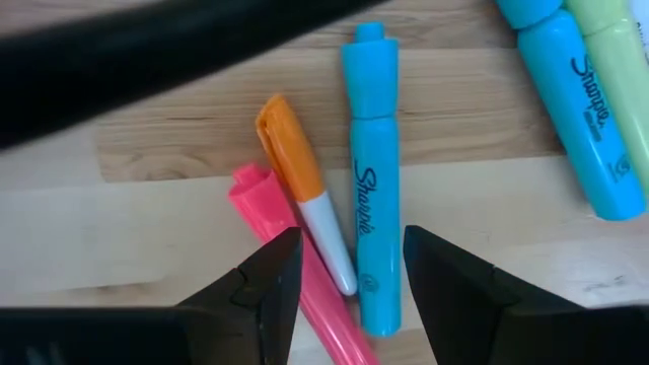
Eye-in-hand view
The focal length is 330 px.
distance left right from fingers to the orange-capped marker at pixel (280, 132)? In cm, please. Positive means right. -2.6
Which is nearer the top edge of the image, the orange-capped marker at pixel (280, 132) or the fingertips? the orange-capped marker at pixel (280, 132)
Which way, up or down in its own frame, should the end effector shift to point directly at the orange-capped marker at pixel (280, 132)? up
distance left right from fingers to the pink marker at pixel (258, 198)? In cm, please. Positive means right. -3.4
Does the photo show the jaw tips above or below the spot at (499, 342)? above
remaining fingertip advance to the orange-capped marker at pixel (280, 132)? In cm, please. 1.4
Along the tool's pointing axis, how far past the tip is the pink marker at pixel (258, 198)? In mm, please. 8
